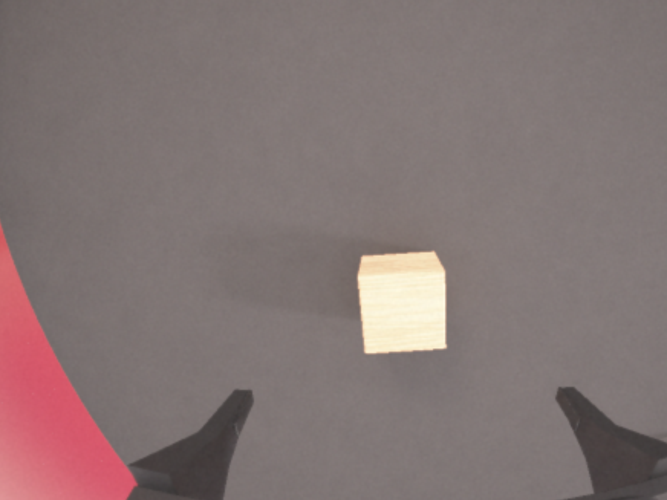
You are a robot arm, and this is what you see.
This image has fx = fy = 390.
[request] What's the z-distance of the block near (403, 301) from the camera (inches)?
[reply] Maybe 7.3 in.
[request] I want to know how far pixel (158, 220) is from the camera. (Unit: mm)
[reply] The depth is 238 mm.
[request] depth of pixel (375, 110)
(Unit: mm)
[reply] Maybe 207 mm.
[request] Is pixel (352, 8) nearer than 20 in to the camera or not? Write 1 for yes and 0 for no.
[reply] 1
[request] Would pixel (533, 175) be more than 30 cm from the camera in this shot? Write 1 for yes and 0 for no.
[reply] 0
